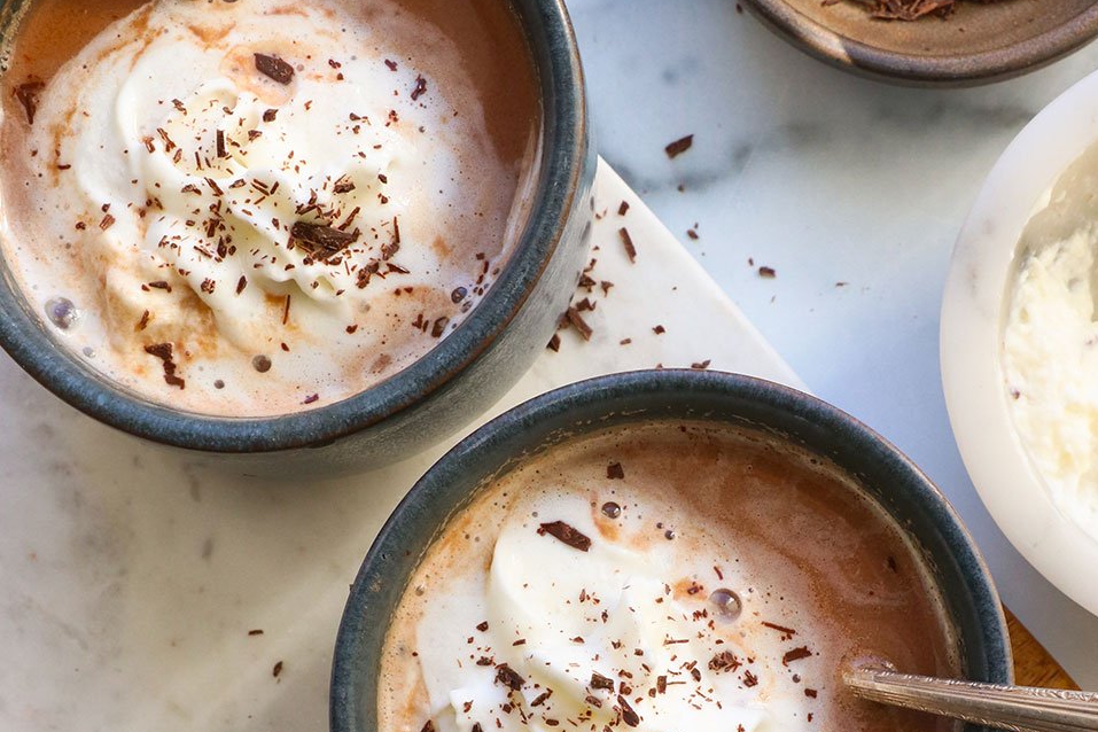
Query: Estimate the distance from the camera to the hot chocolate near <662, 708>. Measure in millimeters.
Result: Approximately 334 millimetres.
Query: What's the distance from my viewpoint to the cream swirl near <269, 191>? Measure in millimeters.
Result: Approximately 337 millimetres.
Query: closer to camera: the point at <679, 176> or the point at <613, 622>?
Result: The point at <613, 622>.
